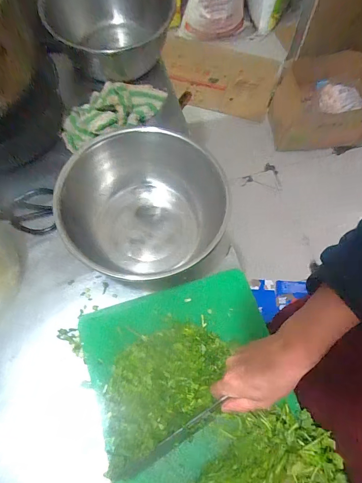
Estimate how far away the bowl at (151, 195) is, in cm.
59.7
